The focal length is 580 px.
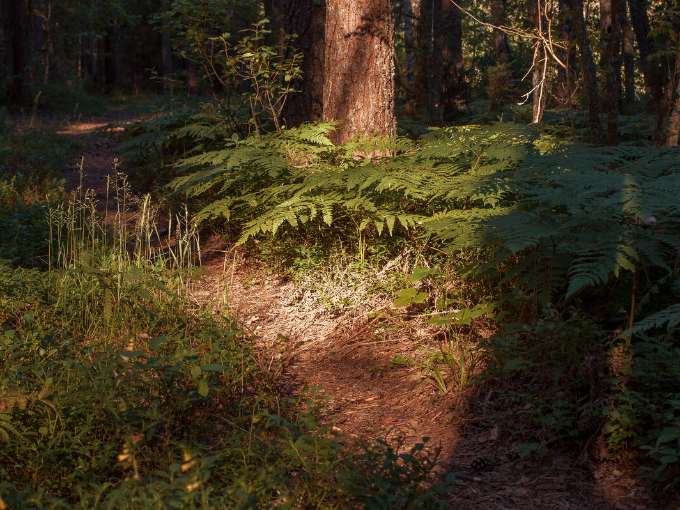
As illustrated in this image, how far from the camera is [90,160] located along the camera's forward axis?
11027 millimetres

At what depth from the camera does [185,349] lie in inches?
132

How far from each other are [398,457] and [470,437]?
0.67m

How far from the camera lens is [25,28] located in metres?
16.6

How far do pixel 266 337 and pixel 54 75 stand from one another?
2516 cm

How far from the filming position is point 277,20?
46.1 feet

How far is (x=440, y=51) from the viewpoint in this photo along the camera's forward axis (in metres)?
9.71

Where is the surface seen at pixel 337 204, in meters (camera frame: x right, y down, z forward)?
(-0.02, -0.46, 5.25)

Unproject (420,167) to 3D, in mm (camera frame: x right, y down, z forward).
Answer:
(672, -730, 4765)

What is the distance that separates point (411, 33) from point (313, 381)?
17.9m

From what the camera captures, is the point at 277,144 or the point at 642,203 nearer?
the point at 642,203

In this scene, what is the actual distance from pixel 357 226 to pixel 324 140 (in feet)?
2.77

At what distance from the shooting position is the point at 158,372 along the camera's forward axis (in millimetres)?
3004

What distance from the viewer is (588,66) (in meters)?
6.26

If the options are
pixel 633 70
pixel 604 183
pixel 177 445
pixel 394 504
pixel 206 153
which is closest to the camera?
pixel 394 504

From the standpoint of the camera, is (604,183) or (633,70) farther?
(633,70)

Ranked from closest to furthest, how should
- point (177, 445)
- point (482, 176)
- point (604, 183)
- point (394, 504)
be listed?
point (394, 504) < point (177, 445) < point (604, 183) < point (482, 176)

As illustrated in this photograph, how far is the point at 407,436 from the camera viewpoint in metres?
3.38

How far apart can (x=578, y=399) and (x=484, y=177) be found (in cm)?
181

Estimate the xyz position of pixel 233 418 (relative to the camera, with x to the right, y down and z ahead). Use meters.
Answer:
(-0.57, 0.88, 3.11)

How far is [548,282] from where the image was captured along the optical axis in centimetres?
360

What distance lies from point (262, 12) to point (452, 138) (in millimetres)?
9015

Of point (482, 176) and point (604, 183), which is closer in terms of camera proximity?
point (604, 183)
